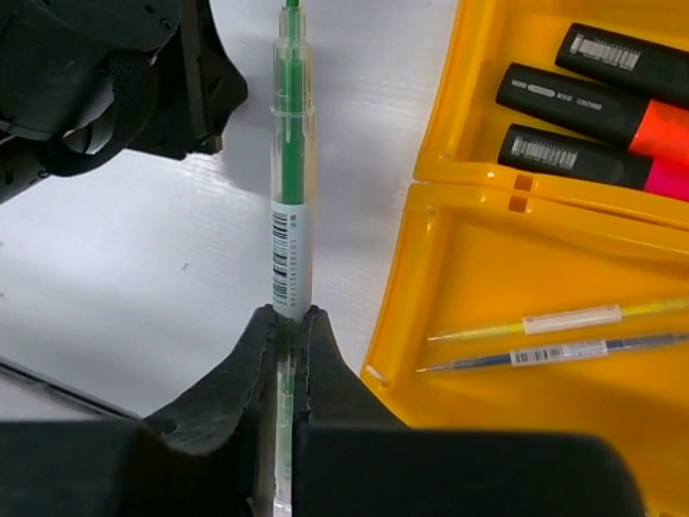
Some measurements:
what is distance of the point at [563, 193] to the camera
Measure in centimeters. Just the number. 24.2
Where along the depth axis is the point at [124, 30], counting from the camera in centimeters? Just the number. 14.6
The point at [38, 90] closer than the point at [521, 42]? Yes.
What depth would a depth sensor at the camera report for the point at [334, 79] in centimeters? Just the number. 34.9
how much behind the point at [309, 206] is the point at [613, 3]
Measure in centimeters. Just the number. 15.7
Estimate the distance that separates the point at [334, 79] and the point at [521, 42]. Measure in centimeters. Just the number. 11.0
